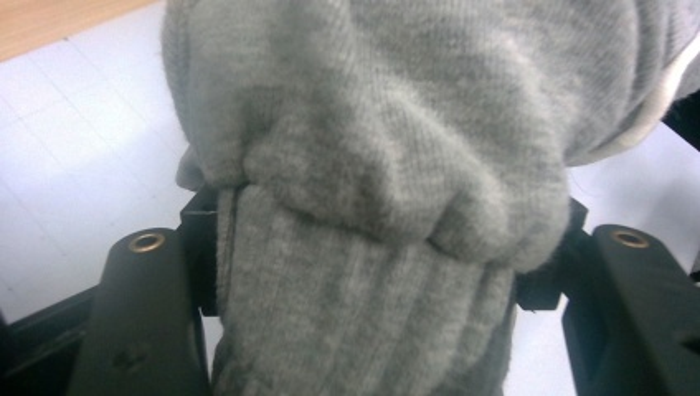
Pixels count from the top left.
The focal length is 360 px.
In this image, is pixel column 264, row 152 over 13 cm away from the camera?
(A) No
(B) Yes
(A) No
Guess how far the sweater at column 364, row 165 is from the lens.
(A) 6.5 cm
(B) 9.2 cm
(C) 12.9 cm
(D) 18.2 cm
(A) 6.5 cm
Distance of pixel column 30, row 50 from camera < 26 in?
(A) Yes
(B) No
(A) Yes
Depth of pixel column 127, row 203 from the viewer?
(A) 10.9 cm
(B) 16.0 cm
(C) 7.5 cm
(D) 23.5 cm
(D) 23.5 cm
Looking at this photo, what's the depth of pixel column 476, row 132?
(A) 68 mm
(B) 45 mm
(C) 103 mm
(A) 68 mm
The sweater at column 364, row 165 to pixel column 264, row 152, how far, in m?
0.021 m
